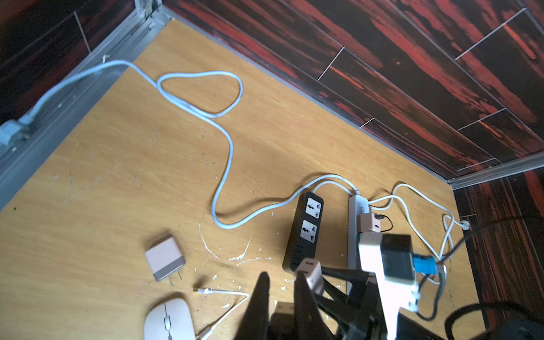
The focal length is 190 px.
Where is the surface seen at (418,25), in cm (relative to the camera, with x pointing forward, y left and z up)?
(38.9, -30.1, 27.9)

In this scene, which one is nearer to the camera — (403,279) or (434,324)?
(403,279)

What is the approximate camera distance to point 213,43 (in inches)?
19.64

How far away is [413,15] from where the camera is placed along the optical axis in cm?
37.9

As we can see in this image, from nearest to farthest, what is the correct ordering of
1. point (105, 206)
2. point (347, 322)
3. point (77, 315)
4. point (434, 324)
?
point (347, 322)
point (77, 315)
point (105, 206)
point (434, 324)

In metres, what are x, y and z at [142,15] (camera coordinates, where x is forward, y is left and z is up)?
(0.464, 0.304, 0.339)

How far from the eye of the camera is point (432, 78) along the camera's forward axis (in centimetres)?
46.9

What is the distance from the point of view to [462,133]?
22.83 inches

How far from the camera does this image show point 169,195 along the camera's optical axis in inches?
13.34

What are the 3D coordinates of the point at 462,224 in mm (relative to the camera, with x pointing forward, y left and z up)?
(688, -707, -188)

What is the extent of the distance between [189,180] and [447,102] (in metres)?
0.675

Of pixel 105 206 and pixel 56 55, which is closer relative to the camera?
pixel 105 206

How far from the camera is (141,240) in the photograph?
30.2cm

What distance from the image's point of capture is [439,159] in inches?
27.33

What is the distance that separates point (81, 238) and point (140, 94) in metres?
0.249

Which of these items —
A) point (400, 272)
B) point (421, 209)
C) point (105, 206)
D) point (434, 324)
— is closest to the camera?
point (400, 272)

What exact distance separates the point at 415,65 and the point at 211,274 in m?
0.610

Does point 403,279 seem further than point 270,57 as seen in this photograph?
No

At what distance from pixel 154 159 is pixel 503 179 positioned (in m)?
1.084

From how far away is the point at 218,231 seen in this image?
351mm

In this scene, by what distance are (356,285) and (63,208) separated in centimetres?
41.8

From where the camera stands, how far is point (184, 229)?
0.330 metres

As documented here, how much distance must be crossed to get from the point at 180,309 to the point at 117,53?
1.525 ft
